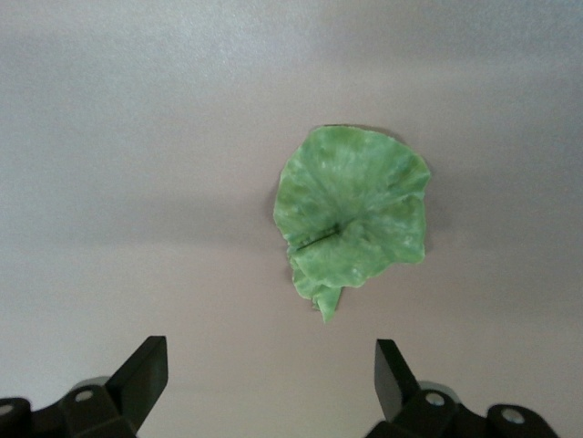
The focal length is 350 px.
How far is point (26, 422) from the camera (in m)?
0.098
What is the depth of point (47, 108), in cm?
23.0
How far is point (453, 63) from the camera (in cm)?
19.1
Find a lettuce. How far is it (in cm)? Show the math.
Position in the image: (355, 214)
Edge pixels: (287, 246), (423, 160)
Apparent size = sqrt((423 - 287)^2 + (246 - 160)^2) = 161 px
Actual size ≈ 10.8 cm
Distance from the camera = focal length * actual size / apparent size = 350 * 10.8 / 161 = 23.5 cm
